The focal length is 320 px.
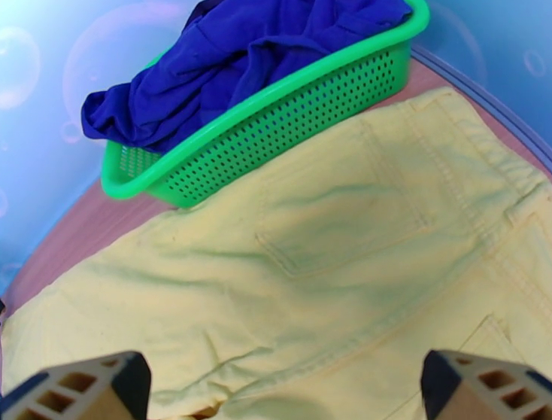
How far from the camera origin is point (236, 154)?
290 mm

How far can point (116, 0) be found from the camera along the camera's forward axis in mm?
348

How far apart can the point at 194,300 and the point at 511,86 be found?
41.8 cm

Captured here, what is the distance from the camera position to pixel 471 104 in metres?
0.258

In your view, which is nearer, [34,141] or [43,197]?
[34,141]

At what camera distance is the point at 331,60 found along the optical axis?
219 mm

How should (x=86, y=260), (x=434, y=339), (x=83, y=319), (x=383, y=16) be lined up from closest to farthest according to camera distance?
(x=434, y=339), (x=383, y=16), (x=83, y=319), (x=86, y=260)

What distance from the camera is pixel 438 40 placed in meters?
0.344

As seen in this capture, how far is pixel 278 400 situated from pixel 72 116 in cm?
53.6

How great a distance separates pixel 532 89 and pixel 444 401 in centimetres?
33.4

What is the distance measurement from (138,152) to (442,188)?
32.9 centimetres

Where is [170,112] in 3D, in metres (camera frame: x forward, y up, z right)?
(0.330, 0.109, -0.119)

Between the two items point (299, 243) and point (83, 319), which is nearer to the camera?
point (299, 243)

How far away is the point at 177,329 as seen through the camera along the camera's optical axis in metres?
0.278

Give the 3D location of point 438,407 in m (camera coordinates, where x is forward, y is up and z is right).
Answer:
(0.073, -0.061, 0.050)

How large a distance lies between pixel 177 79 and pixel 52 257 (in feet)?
1.435

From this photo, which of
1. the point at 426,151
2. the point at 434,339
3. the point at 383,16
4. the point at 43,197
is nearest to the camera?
the point at 434,339

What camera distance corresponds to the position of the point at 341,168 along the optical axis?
0.283 metres

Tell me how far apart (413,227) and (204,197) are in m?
0.211

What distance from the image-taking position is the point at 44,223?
1.851 feet

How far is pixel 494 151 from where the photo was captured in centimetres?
21.9

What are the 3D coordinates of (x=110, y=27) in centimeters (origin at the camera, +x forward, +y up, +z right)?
(37.7, 28.7, -26.2)

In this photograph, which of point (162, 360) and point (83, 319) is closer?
point (162, 360)
